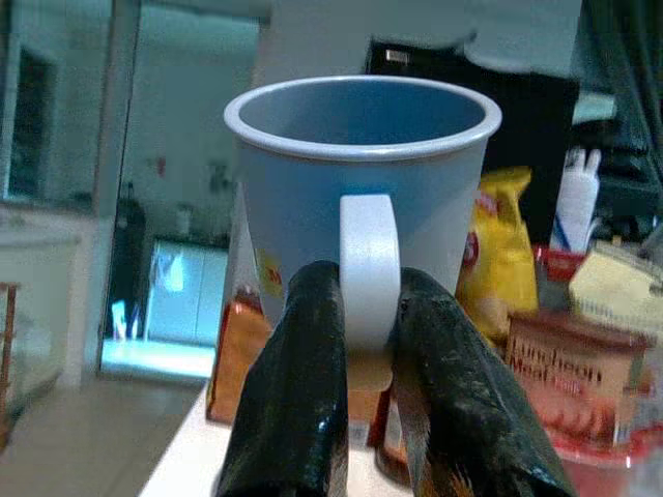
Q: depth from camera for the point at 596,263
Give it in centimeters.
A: about 42.0 centimeters
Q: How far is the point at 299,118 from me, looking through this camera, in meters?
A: about 0.161 meters
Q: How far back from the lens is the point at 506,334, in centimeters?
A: about 40.2 centimeters
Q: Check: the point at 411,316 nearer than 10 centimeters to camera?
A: yes
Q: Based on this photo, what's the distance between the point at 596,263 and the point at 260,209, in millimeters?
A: about 415 millimeters
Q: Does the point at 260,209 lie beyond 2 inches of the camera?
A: yes
